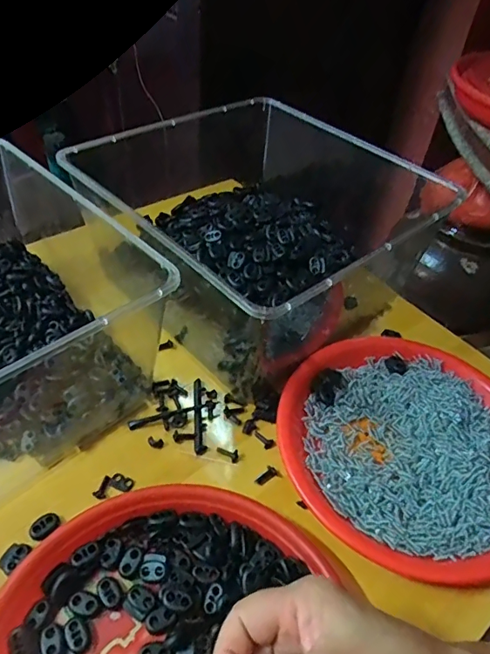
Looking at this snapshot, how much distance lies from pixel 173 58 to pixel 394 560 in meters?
0.84

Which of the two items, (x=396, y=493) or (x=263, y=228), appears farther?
(x=263, y=228)

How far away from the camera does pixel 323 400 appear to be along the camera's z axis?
0.45 metres

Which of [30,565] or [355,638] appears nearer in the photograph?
[355,638]

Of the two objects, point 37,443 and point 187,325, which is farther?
point 187,325

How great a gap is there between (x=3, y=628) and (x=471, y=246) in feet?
3.37

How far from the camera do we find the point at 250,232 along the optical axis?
1.749 feet

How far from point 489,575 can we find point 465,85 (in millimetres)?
749

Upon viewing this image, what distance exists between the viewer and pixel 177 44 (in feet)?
2.70

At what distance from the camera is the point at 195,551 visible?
35.2 cm

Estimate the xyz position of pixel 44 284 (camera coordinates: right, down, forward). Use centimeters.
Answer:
(-20.6, -4.3, 50.2)

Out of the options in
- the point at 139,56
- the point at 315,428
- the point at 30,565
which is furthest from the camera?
the point at 139,56

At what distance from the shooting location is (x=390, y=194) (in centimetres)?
96.7

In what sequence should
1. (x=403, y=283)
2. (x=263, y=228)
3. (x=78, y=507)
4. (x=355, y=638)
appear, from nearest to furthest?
(x=355, y=638), (x=78, y=507), (x=263, y=228), (x=403, y=283)

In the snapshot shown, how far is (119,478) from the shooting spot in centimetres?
39.7

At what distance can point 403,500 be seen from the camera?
1.288 ft

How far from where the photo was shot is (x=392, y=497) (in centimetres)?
39.4

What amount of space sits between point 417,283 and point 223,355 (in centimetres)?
75.5

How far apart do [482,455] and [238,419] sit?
0.21 metres

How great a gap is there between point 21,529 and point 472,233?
0.97 m

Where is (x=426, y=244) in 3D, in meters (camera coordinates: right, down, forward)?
(0.379, -0.172, 1.022)

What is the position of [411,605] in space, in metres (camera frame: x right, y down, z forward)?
(0.119, 0.199, 0.350)

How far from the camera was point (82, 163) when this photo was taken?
106.0cm
